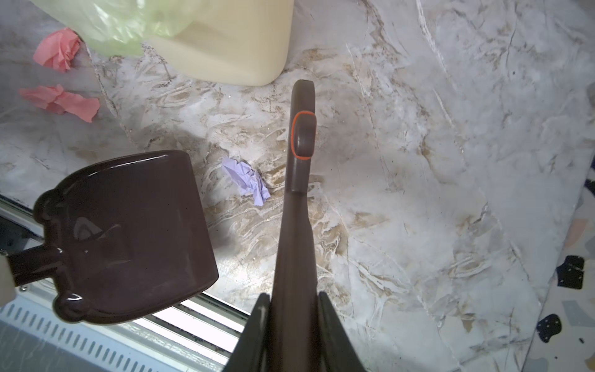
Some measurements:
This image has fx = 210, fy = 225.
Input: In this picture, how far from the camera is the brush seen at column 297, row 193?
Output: 0.152 metres
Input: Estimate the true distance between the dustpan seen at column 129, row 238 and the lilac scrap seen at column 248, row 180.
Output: 0.156 metres
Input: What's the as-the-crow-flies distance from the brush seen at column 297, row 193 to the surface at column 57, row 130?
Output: 0.395 metres
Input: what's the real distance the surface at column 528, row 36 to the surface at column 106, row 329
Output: 0.799 metres
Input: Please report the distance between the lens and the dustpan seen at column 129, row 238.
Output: 0.230 metres
